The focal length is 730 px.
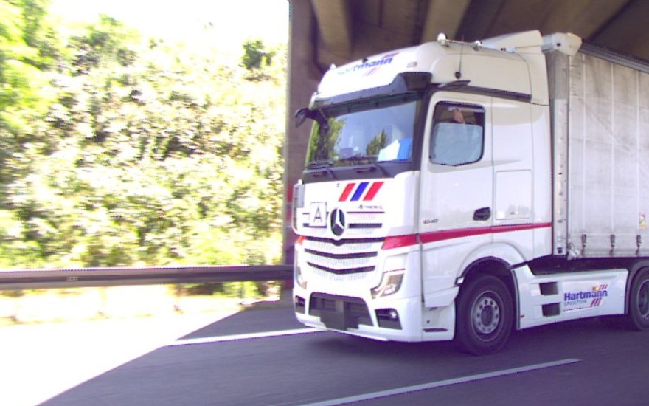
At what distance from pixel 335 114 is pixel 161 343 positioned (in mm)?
3727

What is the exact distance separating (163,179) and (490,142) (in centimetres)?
1157

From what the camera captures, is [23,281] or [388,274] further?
[23,281]

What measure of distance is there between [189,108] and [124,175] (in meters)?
4.15

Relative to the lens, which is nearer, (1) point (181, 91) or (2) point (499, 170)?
(2) point (499, 170)

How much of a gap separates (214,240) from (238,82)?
34.9 feet

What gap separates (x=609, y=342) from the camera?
9.32 meters

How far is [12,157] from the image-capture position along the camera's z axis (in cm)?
1819

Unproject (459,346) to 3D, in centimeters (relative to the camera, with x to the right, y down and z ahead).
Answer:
(170, 174, 907)

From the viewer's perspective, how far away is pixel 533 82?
363 inches

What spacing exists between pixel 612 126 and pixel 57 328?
8.34 m

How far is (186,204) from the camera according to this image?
18844 millimetres

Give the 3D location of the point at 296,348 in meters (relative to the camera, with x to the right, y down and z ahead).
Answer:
(-0.32, 1.71, 8.90)

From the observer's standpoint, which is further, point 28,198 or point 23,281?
point 28,198

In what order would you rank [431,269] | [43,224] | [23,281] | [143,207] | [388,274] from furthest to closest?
1. [143,207]
2. [43,224]
3. [23,281]
4. [388,274]
5. [431,269]

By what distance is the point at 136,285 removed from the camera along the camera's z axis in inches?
604

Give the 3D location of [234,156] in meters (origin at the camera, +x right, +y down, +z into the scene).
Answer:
(-2.68, -1.36, 22.57)

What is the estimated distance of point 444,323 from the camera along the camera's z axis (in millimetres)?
8286

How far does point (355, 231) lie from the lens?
9.33 m

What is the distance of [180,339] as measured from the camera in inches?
384

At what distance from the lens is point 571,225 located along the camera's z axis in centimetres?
977

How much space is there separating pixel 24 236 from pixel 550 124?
11197 mm

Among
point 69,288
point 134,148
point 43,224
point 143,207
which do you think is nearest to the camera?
point 69,288
